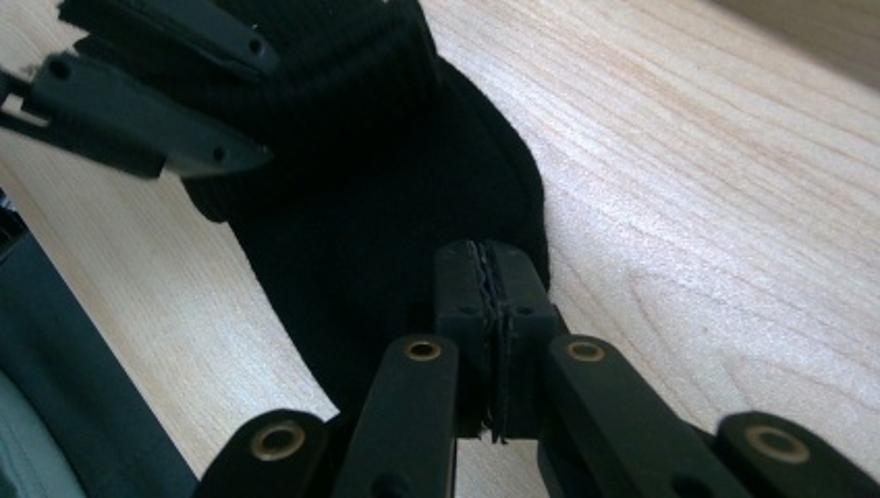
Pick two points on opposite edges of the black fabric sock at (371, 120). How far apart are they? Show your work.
Real size ≈ 7.8 cm
Endpoints: (230, 223), (449, 65)
Size in pixels = √((449 − 230)² + (223 − 65)²) = 270 px
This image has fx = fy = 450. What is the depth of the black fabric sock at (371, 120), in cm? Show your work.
Distance from the camera = focal length × real size ÷ size in pixels = 450 × 7.8 ÷ 270 = 13.0 cm
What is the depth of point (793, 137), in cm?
10.6
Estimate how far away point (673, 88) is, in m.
0.115
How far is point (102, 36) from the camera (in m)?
0.092
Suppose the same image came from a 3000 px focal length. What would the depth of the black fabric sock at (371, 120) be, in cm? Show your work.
Distance from the camera = focal length × real size ÷ size in pixels = 3000 × 7.8 ÷ 270 = 86.7 cm
